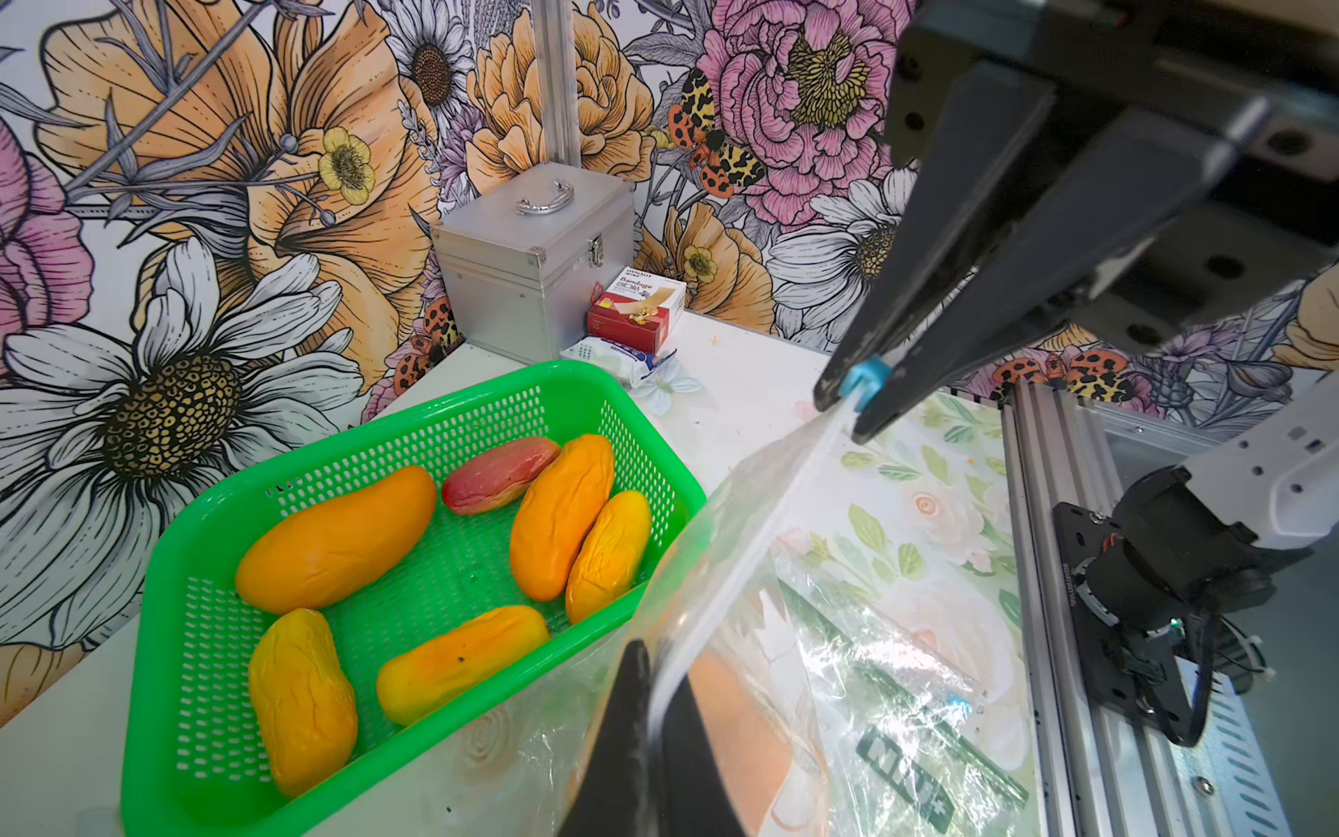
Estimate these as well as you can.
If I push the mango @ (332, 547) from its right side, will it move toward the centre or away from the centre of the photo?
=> away from the centre
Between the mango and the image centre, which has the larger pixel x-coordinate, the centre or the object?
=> the centre
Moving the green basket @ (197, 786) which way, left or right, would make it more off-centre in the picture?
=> left
